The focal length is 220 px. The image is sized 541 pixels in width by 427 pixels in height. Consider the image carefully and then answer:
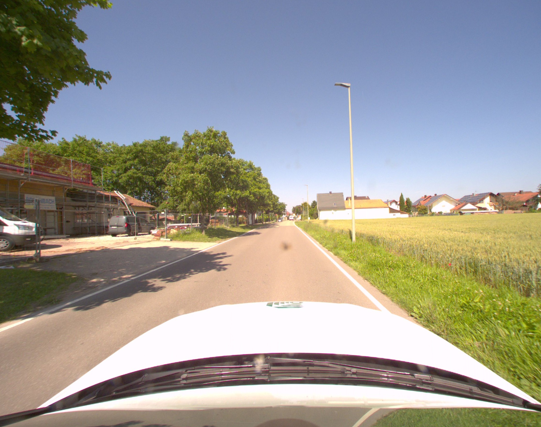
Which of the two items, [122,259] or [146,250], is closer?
[122,259]

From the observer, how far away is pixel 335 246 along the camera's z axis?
971 cm

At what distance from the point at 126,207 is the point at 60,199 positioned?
27.6 feet

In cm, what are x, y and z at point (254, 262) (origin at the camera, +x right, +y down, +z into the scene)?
(-53, 167, 767)

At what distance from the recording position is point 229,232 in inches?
925

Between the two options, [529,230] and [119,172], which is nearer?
[529,230]

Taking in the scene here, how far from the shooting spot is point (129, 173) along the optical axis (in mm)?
36196

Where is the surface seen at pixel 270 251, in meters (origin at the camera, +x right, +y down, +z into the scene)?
(0.04, 1.70, 9.99)

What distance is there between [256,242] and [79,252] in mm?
8328

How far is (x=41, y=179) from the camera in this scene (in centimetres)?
1710

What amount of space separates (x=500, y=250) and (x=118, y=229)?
2326 centimetres

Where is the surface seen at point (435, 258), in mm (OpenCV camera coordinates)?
(4774, 1282, 6186)

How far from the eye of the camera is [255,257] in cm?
888

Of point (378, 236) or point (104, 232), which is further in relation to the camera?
point (104, 232)

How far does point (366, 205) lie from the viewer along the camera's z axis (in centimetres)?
7594

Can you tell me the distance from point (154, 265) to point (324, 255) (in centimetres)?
615

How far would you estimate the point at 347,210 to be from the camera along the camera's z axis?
76214mm

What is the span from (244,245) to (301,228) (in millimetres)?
17346

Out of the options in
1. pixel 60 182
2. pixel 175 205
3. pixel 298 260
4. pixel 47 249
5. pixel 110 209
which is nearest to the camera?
pixel 298 260

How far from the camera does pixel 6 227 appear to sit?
1062 cm

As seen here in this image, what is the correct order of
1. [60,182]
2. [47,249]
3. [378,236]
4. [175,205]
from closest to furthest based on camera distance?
[378,236] < [47,249] < [60,182] < [175,205]

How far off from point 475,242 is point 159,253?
38.4ft

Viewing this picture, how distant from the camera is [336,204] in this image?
77.9m
